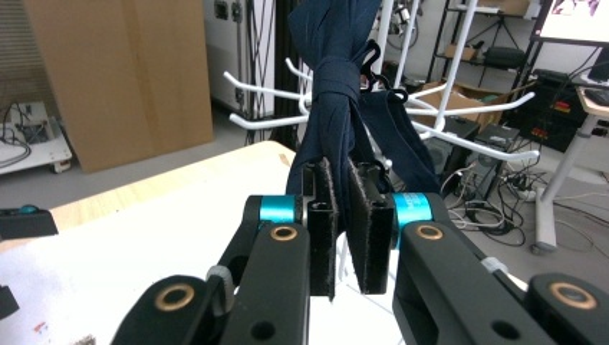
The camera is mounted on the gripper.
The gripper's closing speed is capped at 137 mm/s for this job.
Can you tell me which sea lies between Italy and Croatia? The Adriatic Sea
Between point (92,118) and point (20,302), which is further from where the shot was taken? Comparing how far point (20,302) and point (92,118) are from the camera, the farther is point (92,118).
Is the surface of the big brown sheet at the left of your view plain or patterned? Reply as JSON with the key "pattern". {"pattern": "plain"}
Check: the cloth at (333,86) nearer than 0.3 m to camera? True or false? True
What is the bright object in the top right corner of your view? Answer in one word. Screen
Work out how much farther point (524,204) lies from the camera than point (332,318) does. In this image, point (524,204) is behind point (332,318) by roughly 1.328 m.
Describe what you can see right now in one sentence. My black gripper is closed on a dark navy piece of fabric in front of a white rack with several arms, above a table with a white surface in a cluttered room.
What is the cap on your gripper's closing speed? My gripper's closing speed is capped at 137 mm/s.
